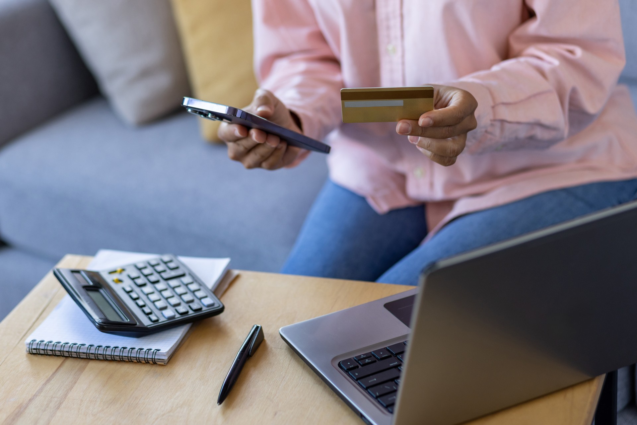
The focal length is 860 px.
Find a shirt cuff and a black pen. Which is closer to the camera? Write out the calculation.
Shirt cuff: pixel (481, 115), depth ≈ 90.0 cm
Black pen: pixel (241, 360), depth ≈ 75.9 cm
Depths: 75.9 < 90.0
Answer: black pen
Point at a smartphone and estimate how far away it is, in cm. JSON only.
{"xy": [251, 123], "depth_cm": 87.7}
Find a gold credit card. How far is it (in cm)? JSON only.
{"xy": [385, 104], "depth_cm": 77.5}
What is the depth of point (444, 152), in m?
0.850
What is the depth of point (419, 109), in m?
0.792
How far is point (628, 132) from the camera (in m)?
1.062
